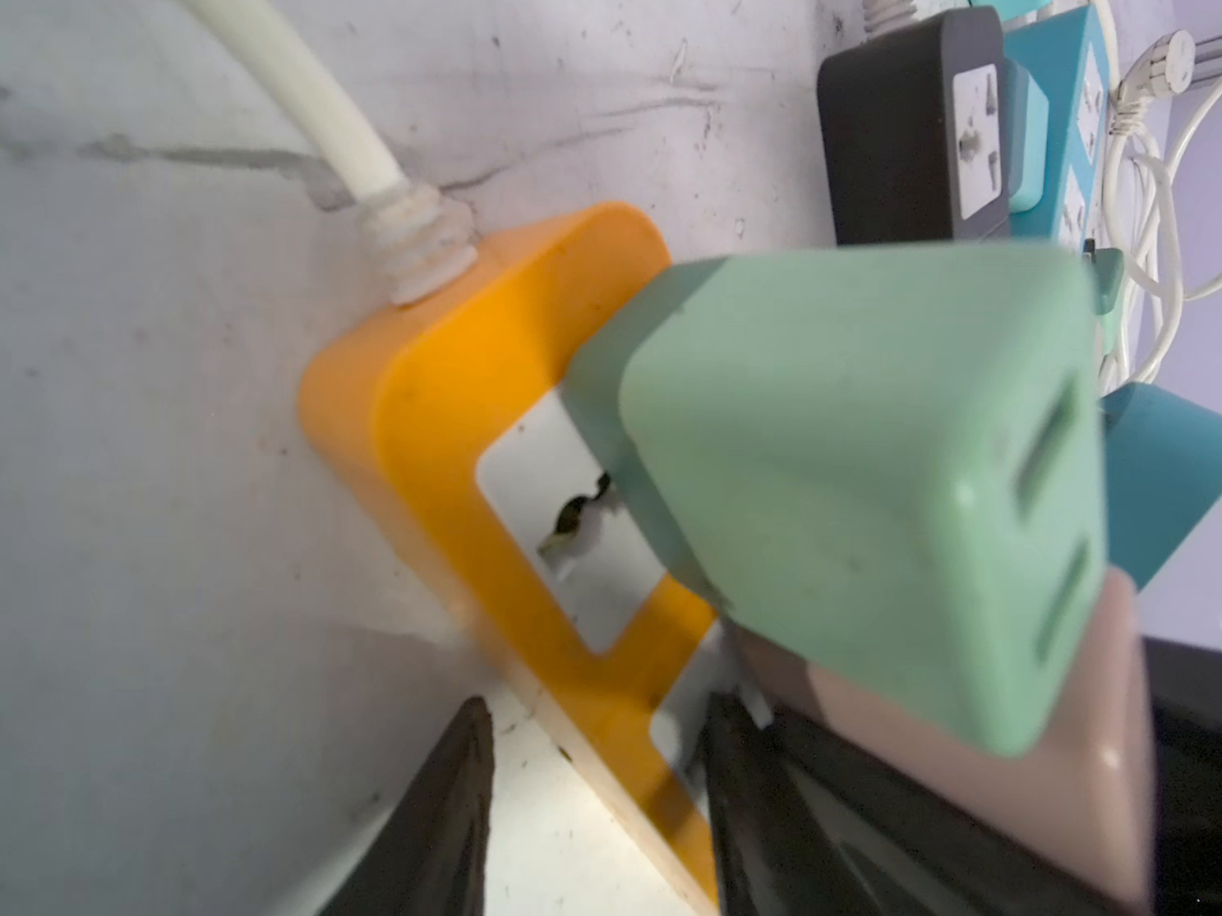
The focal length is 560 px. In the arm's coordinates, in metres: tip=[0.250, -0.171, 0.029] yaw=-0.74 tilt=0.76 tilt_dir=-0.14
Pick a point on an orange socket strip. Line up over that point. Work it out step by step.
Orange socket strip: pixel (427, 384)
Where the gripper would land: (599, 735)
Offset right in the picture ≈ -0.034 m
Offset up in the picture ≈ 0.056 m
Picture right, in the arm's axes = (cos(yaw), sin(yaw)) = (cos(-0.74), sin(-0.74)) = (0.738, -0.674)
Picture up, in the arm's axes = (-sin(yaw), cos(yaw)) = (0.674, 0.738)
Move = offset right * picture right + offset up * picture up = -0.034 * (0.738, -0.674) + 0.056 * (0.674, 0.738) = (0.013, 0.064) m
Goal = tip + move = (0.250, -0.171) + (0.013, 0.064) = (0.263, -0.107) m
Distance to move = sqrt(0.013^2 + 0.064^2) = 0.065 m
Lined up to begin with (within 0.02 m)? 0.065 >= 0.02, so no
